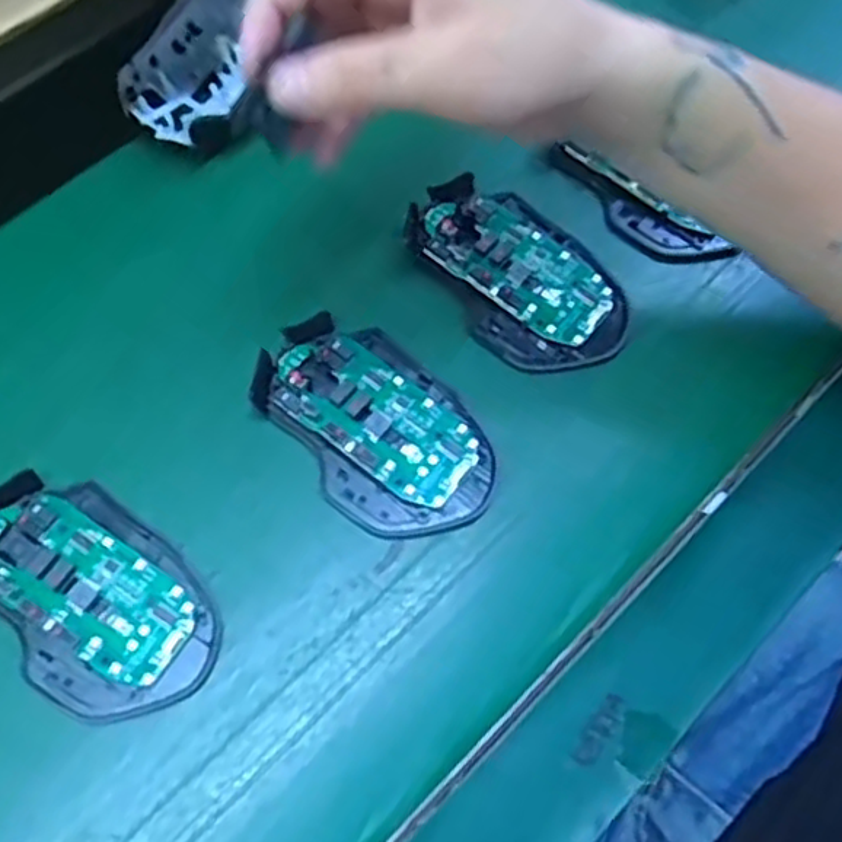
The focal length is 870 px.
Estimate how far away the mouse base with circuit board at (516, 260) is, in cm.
42.6
